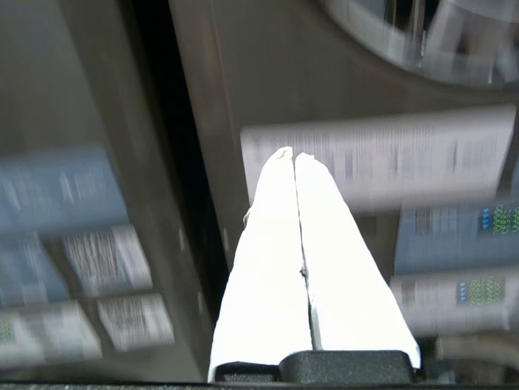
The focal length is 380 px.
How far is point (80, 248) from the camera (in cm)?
47.1
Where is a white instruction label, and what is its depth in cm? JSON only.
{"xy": [412, 158], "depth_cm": 40.0}
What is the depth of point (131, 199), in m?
0.44
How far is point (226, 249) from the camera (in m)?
0.51
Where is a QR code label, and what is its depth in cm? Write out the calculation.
Location: (135, 319)
Edges: (105, 326), (168, 317)
Size in the image = sqrt((168 - 105)**2 + (326 - 317)**2) = 64 px
Real size ~ 9.5 cm
Distance = focal length * real size / size in the image = 380 * 9.5 / 64 = 56.4 cm
